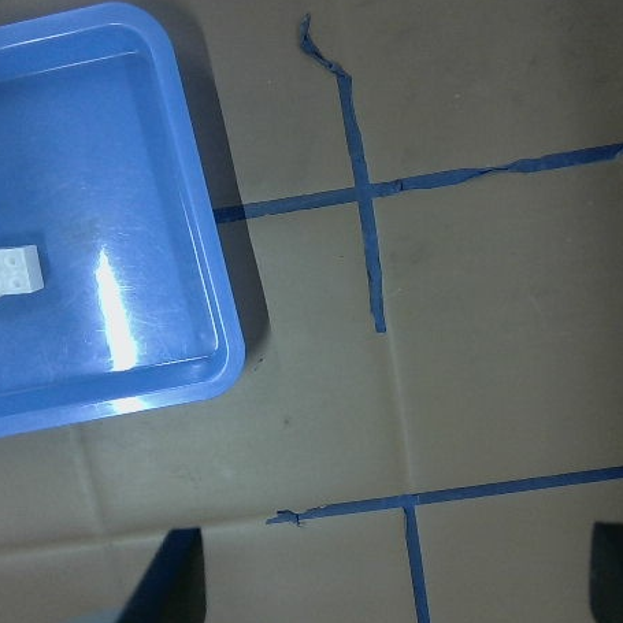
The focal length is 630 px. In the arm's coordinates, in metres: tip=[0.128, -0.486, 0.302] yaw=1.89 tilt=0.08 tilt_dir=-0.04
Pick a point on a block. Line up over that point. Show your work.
Block: pixel (10, 269)
Spot straight below the gripper: (376, 319)
Error right in the picture: about -0.254 m
Error up in the picture: about 0.042 m
Picture right, in the arm's axes = (cos(yaw), sin(yaw)) = (cos(1.89), sin(1.89)) = (-0.314, 0.949)
Picture up, in the arm's axes = (-sin(yaw), cos(yaw)) = (-0.949, -0.314)
Move = error right * picture right + error up * picture up = -0.254 * (-0.314, 0.949) + 0.042 * (-0.949, -0.314) = (0.040, -0.254) m
New position = tip + move = (0.128, -0.486) + (0.040, -0.254) = (0.168, -0.740) m
Distance to move = sqrt(0.040^2 + (-0.254)^2) = 0.257 m
Lined up already (within 0.02 m)? 0.257 >= 0.02, so no
